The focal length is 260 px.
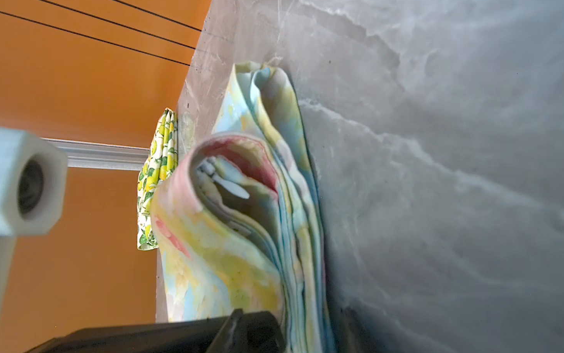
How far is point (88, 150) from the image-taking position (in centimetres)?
62.5

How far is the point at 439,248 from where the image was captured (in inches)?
2.76

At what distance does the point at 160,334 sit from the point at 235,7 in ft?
0.760

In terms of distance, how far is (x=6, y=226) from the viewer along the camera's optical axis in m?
0.090

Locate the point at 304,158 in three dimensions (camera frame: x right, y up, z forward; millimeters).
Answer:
(11, 8, 122)

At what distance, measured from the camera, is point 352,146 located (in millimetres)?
100

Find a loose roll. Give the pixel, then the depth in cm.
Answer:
(236, 206), 13.1 cm

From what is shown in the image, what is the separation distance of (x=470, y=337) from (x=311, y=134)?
0.291ft

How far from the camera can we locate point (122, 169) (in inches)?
26.39

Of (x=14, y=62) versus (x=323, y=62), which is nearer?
(x=323, y=62)

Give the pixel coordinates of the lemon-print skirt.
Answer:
[158, 173]

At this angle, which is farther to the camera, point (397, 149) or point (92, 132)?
point (92, 132)

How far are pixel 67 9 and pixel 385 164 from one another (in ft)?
1.428

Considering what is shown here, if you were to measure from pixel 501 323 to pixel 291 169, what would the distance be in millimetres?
83

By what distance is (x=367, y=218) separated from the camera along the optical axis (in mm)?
92

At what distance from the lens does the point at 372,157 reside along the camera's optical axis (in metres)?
0.091

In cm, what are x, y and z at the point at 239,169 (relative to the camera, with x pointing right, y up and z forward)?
(-2.1, 0.3, 13.1)

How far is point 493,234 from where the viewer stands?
0.060 metres

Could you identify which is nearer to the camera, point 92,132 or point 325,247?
point 325,247
